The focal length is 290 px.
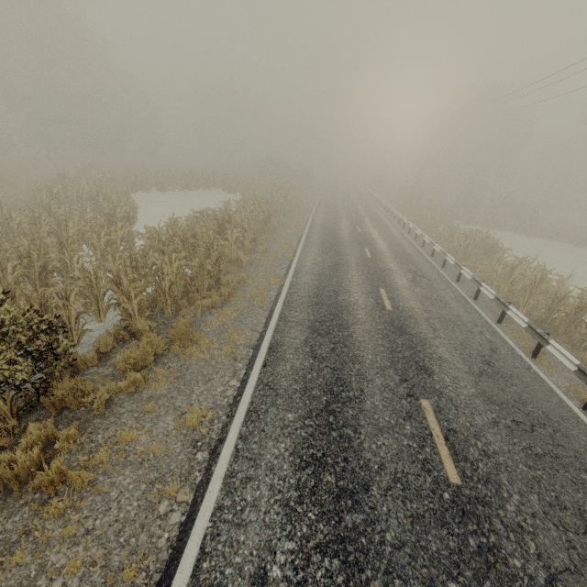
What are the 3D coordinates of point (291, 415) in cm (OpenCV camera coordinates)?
(-4, 228, 547)

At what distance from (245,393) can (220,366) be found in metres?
1.16

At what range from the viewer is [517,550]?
3844mm

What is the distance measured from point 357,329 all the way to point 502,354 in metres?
4.12

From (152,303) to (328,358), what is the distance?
19.1 ft

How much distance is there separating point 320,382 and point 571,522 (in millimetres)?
4286

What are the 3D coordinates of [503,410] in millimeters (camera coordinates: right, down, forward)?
(4449, 2472, 6203)

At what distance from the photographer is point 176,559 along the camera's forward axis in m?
3.50

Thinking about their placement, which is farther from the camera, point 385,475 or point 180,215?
point 180,215

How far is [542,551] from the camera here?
12.7 ft

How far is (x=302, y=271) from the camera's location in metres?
12.5

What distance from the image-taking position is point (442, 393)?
6.43 metres

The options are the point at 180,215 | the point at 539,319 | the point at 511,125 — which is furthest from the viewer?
the point at 511,125

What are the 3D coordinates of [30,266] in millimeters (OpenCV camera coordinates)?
(-7337, -756, 8195)

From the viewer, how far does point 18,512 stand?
383 centimetres

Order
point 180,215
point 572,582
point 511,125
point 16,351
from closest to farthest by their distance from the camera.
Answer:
point 572,582 < point 16,351 < point 180,215 < point 511,125

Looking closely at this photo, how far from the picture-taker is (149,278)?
7754 millimetres

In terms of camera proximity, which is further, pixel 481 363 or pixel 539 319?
pixel 539 319

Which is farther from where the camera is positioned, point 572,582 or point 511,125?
point 511,125

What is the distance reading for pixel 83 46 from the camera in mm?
33719

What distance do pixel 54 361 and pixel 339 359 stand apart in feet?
20.2

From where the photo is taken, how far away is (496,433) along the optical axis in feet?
18.4
